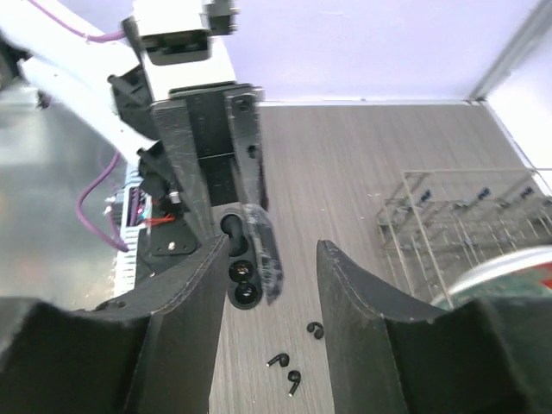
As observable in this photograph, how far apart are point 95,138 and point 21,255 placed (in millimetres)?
246

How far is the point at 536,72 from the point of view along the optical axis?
0.753m

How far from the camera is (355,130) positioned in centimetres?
73.1

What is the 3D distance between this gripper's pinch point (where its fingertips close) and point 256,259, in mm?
76

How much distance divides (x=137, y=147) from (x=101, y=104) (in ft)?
0.227

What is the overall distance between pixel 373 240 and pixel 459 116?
441mm

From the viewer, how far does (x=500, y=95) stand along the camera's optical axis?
0.847 meters

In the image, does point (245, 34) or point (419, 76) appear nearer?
point (245, 34)

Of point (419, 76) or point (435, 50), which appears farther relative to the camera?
point (419, 76)

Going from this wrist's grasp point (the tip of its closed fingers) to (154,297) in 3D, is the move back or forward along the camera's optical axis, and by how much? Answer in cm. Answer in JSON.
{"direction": "back", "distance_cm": 7.0}

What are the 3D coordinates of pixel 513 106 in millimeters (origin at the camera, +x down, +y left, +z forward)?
(-243, -574, 812)

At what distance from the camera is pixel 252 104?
9.21 inches

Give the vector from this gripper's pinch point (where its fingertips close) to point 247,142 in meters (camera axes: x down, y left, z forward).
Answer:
(-0.063, 0.019, 0.091)

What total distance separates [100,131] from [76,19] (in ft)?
0.449

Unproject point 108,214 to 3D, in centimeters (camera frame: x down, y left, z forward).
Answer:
(1.3, 27.9, 55.4)

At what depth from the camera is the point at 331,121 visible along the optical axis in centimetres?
73.8

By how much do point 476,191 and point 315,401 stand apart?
520mm

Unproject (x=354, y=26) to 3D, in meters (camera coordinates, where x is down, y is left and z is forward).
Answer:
(-0.376, -0.162, 0.700)

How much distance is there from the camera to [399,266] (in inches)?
22.39

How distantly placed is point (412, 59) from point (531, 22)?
249 millimetres

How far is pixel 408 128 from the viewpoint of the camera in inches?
29.80

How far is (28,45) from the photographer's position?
387 mm

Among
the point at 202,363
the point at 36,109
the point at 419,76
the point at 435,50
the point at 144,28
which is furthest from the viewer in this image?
the point at 419,76

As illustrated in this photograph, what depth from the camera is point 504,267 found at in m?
0.344

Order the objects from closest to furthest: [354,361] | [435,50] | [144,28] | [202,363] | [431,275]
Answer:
[354,361] < [202,363] < [144,28] < [431,275] < [435,50]

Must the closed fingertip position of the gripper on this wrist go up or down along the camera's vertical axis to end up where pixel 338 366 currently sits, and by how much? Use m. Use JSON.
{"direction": "down", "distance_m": 0.028}
